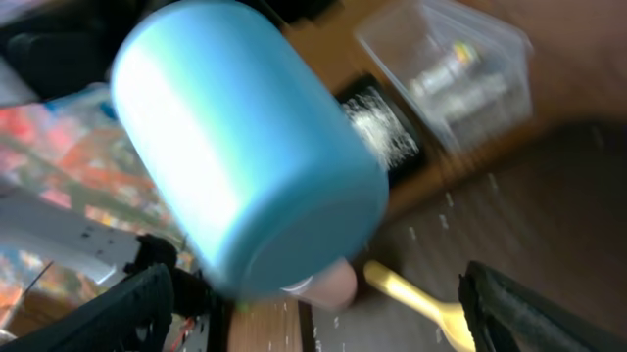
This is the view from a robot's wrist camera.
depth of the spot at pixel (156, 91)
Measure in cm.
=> 9.7
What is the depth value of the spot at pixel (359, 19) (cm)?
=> 81.6
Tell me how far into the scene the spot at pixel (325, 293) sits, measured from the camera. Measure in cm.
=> 35.0
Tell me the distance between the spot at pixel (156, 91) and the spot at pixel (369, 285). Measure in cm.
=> 34.4
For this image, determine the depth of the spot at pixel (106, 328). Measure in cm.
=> 6.2
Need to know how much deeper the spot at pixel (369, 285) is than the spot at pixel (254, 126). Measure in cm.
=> 29.6
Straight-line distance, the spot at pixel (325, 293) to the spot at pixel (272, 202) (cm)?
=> 30.2
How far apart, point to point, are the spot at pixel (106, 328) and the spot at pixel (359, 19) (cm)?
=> 88.5
